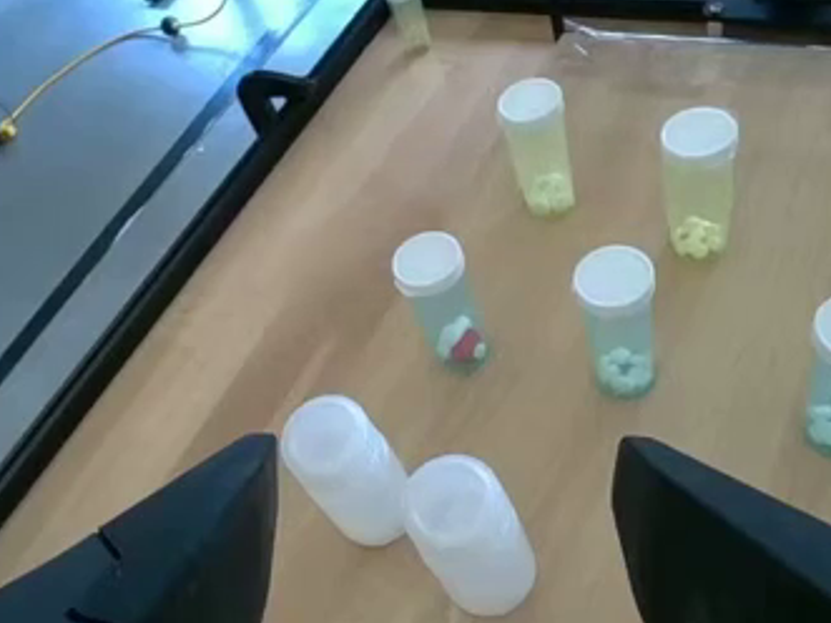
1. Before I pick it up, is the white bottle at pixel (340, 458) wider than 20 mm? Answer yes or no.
yes
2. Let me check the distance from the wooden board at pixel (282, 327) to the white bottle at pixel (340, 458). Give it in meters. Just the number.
0.329
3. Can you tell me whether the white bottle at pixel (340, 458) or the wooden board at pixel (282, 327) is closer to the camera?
white bottle
